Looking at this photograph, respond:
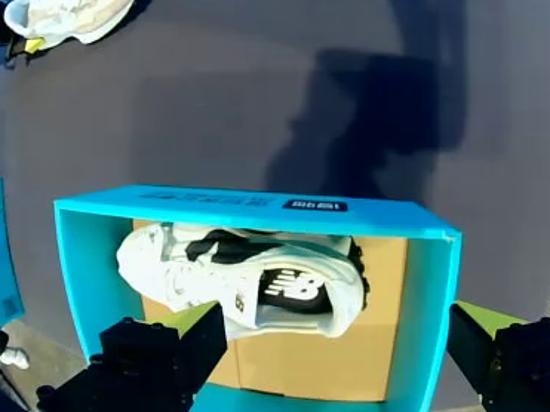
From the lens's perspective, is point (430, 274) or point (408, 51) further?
point (408, 51)

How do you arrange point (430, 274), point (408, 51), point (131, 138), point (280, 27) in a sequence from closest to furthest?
1. point (430, 274)
2. point (408, 51)
3. point (280, 27)
4. point (131, 138)

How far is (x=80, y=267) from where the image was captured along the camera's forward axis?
0.987ft

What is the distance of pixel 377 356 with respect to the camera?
363 millimetres

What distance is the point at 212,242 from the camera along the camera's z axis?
31.9cm

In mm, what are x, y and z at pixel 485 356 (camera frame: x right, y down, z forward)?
(59, 46, 69)

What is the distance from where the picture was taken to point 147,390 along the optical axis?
64 millimetres

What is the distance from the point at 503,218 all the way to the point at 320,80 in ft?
0.92

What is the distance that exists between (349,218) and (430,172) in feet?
0.52

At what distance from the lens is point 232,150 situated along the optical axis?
0.36 m

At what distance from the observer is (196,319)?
0.330ft

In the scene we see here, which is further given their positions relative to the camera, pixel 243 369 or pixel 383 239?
pixel 243 369

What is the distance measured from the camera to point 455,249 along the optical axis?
7.78 inches

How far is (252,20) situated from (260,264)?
0.931ft

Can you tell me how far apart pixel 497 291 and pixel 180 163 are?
1.448 ft

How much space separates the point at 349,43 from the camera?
31.8 cm

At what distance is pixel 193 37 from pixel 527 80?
0.43 metres

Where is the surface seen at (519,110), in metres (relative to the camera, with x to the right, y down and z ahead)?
(0.295, -0.117, 0.285)

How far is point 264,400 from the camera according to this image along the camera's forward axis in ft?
1.28

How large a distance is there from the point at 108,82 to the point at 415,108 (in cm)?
42.0

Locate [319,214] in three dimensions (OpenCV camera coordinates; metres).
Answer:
(0.035, 0.007, 0.246)

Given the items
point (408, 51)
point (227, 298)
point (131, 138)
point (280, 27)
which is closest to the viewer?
point (227, 298)

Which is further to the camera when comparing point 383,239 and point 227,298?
point 383,239
